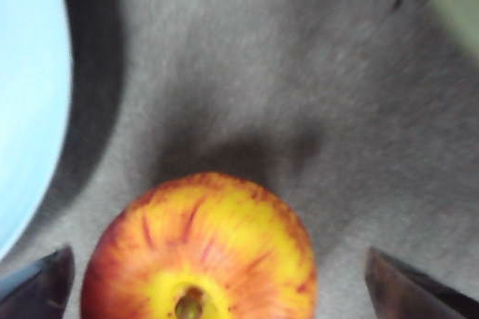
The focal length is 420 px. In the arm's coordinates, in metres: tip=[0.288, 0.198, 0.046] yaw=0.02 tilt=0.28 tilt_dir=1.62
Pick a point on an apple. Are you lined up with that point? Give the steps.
Apple: at (201, 282)
Where the gripper would land: (221, 259)
Offset right in the image ≈ -0.005 m
Offset up in the image ≈ 0.001 m
Image right, in the arm's axes = (cos(yaw), sin(yaw)) = (cos(0.02), sin(0.02)) = (1.000, 0.020)
Image up, in the arm's axes = (-sin(yaw), cos(yaw)) = (-0.020, 1.000)
Move = offset right × image right + offset up × image up = -0.005 × (1.000, 0.020) + 0.001 × (-0.020, 1.000) = (-0.005, 0.001) m
Goal = tip + move = (0.288, 0.198) + (-0.005, 0.001) = (0.283, 0.199) m
Distance to move = √((-0.005)² + 0.001²) = 0.005 m
Lined up (within 0.02 m)? 0.005 < 0.02, so yes
